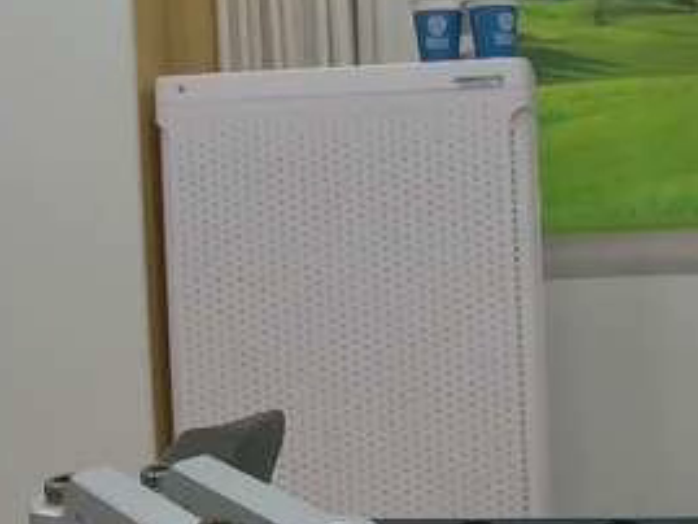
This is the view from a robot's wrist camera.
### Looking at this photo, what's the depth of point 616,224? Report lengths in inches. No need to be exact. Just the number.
74

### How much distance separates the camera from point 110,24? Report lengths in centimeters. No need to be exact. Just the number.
154

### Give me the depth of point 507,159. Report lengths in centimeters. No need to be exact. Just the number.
144

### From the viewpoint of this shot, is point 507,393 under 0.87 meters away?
No

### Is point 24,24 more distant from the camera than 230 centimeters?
No

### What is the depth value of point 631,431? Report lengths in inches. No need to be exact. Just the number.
75

